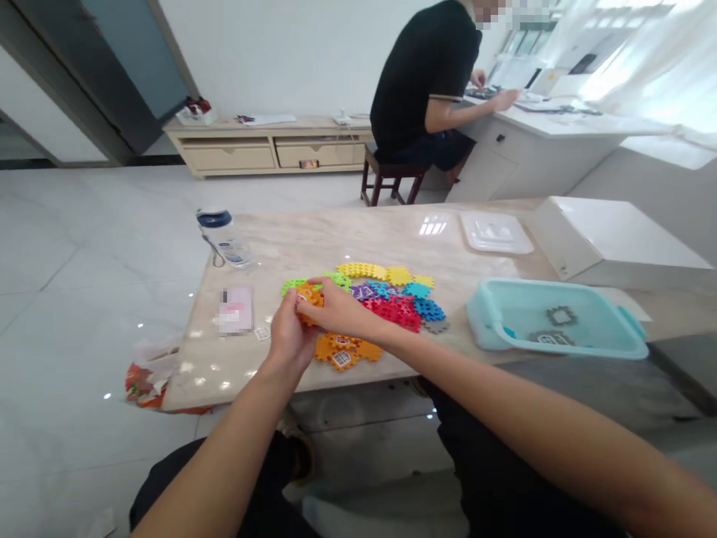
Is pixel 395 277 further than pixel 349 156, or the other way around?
pixel 349 156

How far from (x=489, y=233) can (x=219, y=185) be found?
75.35 inches

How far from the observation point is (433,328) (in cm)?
53.3

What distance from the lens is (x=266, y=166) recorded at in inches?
65.67

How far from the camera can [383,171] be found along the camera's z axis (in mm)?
1156

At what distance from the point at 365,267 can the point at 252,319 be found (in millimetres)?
322

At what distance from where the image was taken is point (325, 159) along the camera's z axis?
1.774 m

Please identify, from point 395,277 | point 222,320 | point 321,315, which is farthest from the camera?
point 395,277

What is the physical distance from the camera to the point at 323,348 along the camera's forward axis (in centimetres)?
47.8

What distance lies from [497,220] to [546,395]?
0.789 metres

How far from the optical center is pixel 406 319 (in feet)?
1.738

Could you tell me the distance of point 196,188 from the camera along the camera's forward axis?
170.1cm

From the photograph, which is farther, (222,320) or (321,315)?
(222,320)

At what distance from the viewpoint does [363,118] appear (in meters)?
1.571

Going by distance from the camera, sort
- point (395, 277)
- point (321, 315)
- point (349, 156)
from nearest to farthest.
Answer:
point (321, 315) → point (395, 277) → point (349, 156)

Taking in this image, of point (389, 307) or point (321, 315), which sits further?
point (389, 307)

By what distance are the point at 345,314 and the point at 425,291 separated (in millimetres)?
325

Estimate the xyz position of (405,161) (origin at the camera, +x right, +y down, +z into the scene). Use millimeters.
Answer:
(215, -656, 1095)

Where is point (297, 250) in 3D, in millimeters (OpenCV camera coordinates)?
(-178, -70, 677)

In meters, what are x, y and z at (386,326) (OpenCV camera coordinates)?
(0.033, 0.094, 0.294)

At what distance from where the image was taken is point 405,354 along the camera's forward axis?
0.281 metres

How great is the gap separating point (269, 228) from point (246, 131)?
1237 millimetres

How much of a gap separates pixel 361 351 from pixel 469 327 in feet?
0.844
